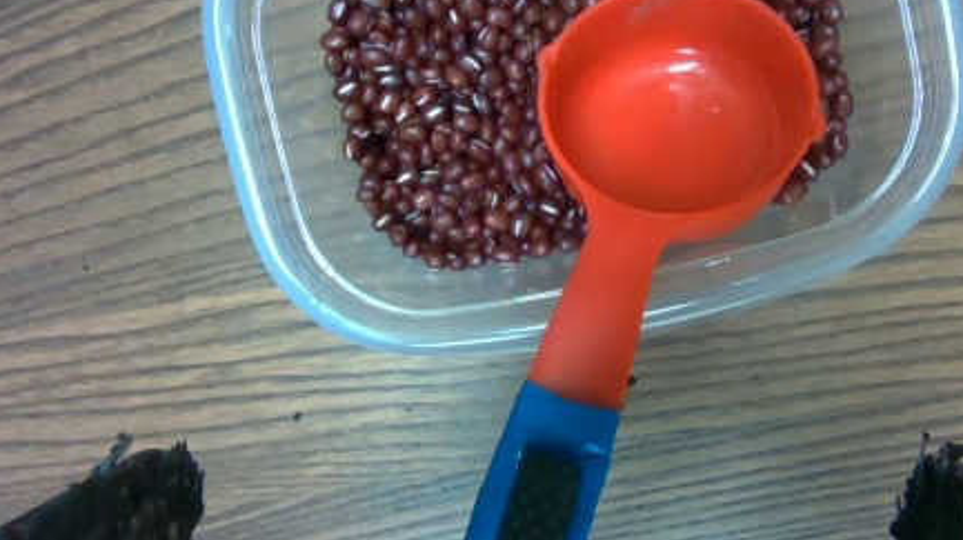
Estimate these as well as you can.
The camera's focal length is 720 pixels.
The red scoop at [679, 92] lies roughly 11.8 centimeters from the fingertips.
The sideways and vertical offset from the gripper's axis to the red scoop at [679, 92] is 3.1 centimeters to the right and 2.5 centimeters up.
